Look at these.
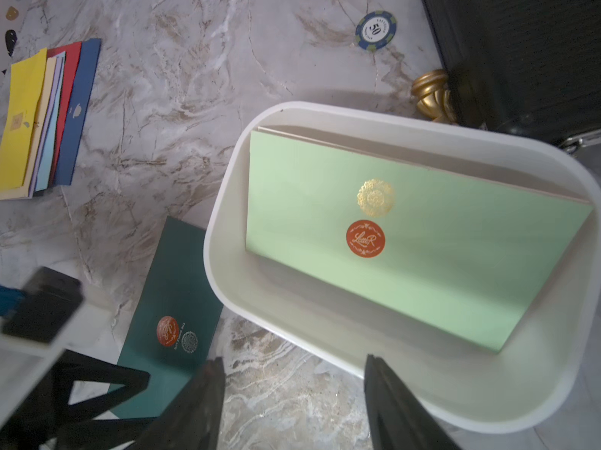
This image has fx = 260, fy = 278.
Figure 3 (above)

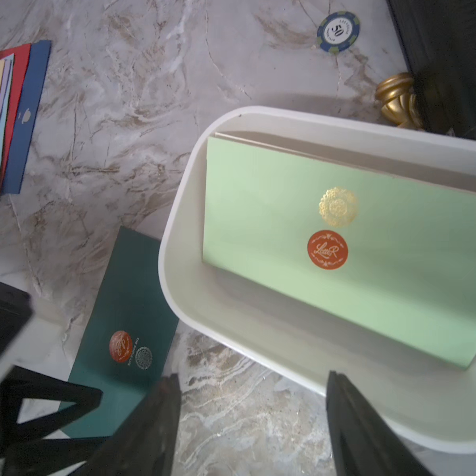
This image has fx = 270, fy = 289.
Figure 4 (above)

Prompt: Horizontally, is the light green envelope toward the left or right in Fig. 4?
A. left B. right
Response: B.

